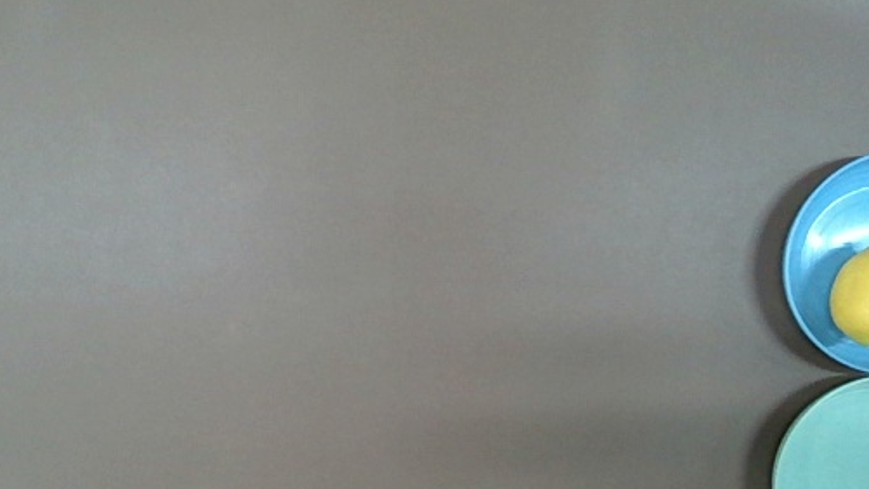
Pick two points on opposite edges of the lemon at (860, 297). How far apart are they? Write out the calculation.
True size ~ 7.9 cm
Edge pixels: (860, 252), (860, 344)
Size in the image = 344 - 252 = 92 px
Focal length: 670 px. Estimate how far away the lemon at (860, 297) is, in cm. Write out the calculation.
Depth = focal length * true size / size in the image = 670 * 7.9 / 92 = 57.5 cm
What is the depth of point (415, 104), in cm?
60.5
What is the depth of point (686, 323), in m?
0.615
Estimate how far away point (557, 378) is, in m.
0.619
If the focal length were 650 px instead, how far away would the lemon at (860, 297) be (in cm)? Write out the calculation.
Depth = focal length * true size / size in the image = 650 * 7.9 / 92 = 55.8 cm
